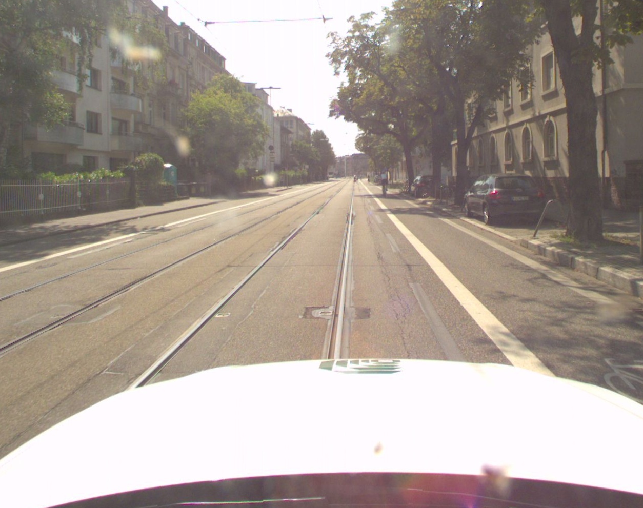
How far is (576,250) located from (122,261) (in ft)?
27.1

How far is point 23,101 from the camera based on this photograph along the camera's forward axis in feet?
63.9

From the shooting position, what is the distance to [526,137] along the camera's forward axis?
24598 millimetres

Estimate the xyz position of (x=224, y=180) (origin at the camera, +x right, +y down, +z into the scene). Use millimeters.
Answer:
(-8284, -6479, 43391)

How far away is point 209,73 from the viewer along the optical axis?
57557mm

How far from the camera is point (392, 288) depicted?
678 centimetres

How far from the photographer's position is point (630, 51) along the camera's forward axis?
1463cm

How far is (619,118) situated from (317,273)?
1332cm

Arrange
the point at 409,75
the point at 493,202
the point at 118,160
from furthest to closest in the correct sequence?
the point at 118,160, the point at 409,75, the point at 493,202

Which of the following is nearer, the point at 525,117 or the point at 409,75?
the point at 525,117

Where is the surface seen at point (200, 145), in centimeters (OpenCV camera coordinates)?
(-1007, -907, 4143)

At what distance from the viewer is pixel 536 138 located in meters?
22.8

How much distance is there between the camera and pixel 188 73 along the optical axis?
50283 mm

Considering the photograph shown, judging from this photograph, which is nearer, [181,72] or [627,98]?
[627,98]

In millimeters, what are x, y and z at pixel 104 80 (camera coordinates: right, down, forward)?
(-14688, -11653, 33306)

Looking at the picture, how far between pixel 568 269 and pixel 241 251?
6.17 m

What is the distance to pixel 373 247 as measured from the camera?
1053cm

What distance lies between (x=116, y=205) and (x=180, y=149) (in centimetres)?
1675

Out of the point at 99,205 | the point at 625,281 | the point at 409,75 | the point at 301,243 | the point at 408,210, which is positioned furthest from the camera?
the point at 409,75

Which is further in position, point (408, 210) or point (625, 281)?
point (408, 210)

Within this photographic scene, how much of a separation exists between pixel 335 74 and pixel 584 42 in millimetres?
19555

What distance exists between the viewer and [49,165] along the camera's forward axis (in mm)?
31071

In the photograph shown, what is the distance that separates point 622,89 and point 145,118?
36.0m
